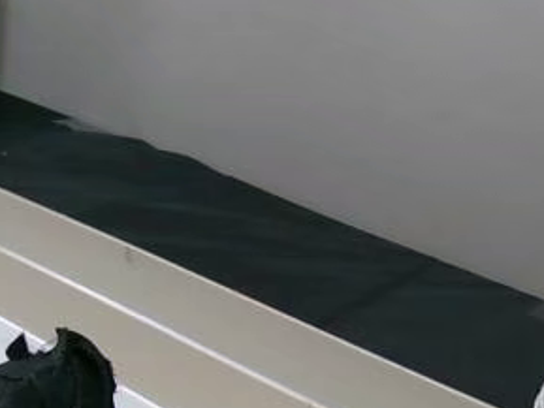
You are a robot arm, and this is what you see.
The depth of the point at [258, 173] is 655 millimetres.
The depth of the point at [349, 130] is 603 millimetres.
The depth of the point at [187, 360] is 307 millimetres.
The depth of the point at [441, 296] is 495 millimetres.
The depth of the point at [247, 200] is 588 millimetres.
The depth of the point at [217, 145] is 676 millimetres.
